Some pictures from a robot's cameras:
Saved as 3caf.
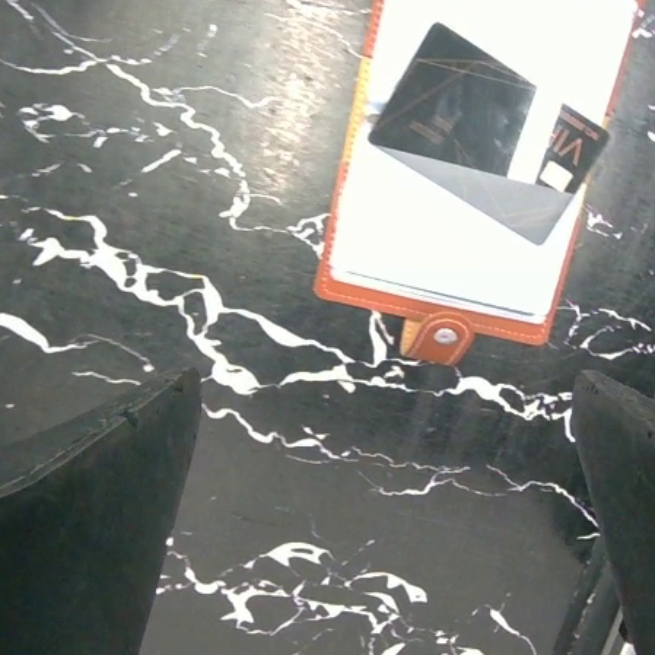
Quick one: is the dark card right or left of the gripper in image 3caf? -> right
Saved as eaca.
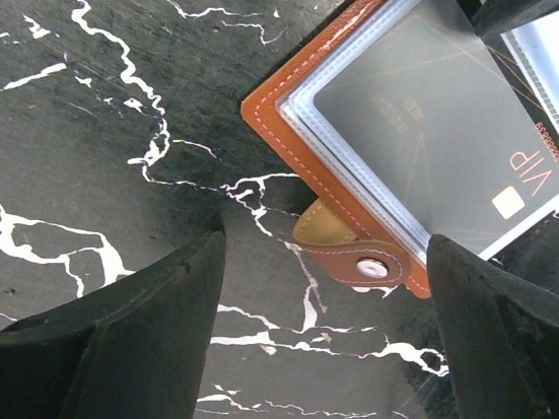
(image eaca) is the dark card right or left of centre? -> right
